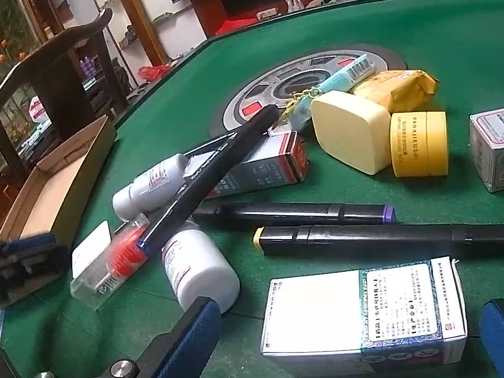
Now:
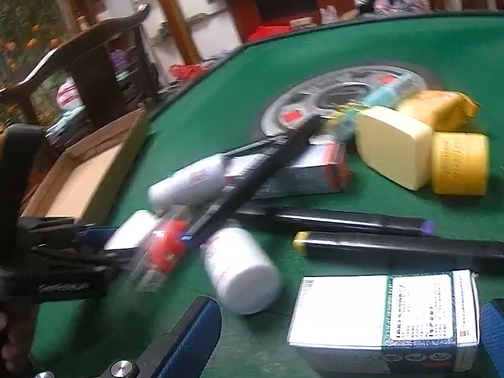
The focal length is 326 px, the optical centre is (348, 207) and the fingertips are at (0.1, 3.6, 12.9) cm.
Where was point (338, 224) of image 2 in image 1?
[295, 217]
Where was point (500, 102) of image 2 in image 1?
[464, 77]
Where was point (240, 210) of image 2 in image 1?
[198, 210]
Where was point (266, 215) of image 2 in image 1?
[223, 213]
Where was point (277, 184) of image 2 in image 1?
[234, 180]
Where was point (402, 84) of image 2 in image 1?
[358, 66]
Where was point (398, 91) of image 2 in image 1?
[354, 74]
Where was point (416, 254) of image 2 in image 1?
[379, 243]
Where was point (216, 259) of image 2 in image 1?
[175, 263]
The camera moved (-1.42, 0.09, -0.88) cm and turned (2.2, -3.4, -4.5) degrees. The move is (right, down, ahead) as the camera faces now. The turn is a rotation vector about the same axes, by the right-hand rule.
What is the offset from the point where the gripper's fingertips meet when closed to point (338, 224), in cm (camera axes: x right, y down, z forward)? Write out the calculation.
Same point in image 1: (295, 217)
Lens distortion: small
Corrected for the turn = (295, 217) rotated by (-2.2, 3.4, 4.5) degrees = (313, 226)
Disparity in x = 313 - 338 = -25 px
Pixels from centre = 313 - 348 = -35 px
Depth = (focal length × move right - pixels from centre × move ahead) / disparity = (326 × (-1.42) - (-35) × (-0.88)) / (-25) = (-462.92 - 30.8) / (-25) = -493.72 / (-25) = 19.7 cm
Right of the camera = (x - centre x) × depth / focal length = (338 - 348) × 19.7 / 326 = -0.6 cm
Down from the camera = (y - centre y) × depth / focal length = (224 - 207) × 19.7 / 326 = 1.0 cm
From the fingertips = (right, down, depth) - fingertips = (-0.6, 1.0, 19.7) - (0.1, 3.6, 12.9) = (-0.7, -2.6, 6.8) cm
Between the fingers? no
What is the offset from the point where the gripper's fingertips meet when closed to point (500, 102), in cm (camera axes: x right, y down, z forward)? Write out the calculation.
Same point in image 1: (464, 77)
Lens distortion: too large to triangulate
Depth by eye ≈ 29.0 cm
Right of the camera ≈ 15.4 cm
Down from the camera ≈ -10.6 cm
From the fingertips = (right, down, depth) - fingertips = (15.4, -10.6, 29.0) - (0.1, 3.6, 12.9) = (15.3, -14.2, 16.1) cm
Between the fingers? no
